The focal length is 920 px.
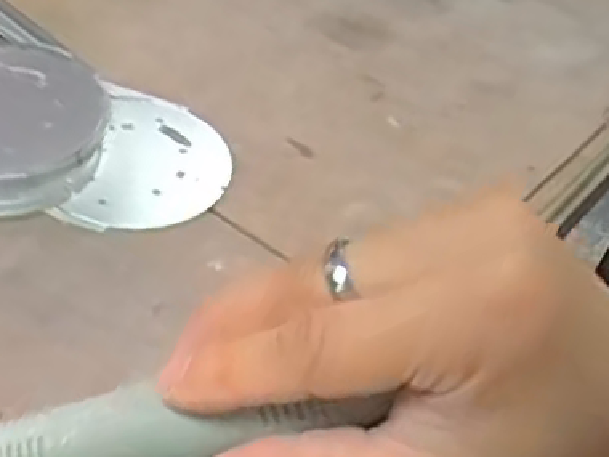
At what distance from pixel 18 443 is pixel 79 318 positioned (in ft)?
0.490

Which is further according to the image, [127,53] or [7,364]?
[127,53]

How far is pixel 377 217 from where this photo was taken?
44.6 centimetres

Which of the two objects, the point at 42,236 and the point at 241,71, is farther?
the point at 241,71

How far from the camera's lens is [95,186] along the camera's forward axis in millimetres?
430

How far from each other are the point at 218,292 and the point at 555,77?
0.263m

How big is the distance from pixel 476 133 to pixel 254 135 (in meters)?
0.121

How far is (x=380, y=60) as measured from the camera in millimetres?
545

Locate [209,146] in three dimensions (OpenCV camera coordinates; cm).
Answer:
(-4.8, -4.1, 46.5)

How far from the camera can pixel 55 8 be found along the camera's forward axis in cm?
53.2

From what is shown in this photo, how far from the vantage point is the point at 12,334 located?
36.4 centimetres

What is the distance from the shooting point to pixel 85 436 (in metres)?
0.229

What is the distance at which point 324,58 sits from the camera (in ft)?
1.769

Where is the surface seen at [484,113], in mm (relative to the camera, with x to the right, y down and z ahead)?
(97, -62, 528)

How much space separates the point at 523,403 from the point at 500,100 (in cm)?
36.7

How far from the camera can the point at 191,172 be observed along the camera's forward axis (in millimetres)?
451

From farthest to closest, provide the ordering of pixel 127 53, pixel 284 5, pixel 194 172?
pixel 284 5 → pixel 127 53 → pixel 194 172

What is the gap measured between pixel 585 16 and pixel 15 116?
364mm

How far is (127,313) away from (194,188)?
0.084 metres

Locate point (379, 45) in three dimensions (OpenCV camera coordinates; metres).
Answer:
(0.042, -0.106, 0.556)

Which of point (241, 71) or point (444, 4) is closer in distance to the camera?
point (241, 71)

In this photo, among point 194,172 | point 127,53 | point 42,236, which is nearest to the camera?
point 42,236

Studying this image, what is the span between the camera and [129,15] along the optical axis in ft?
1.766
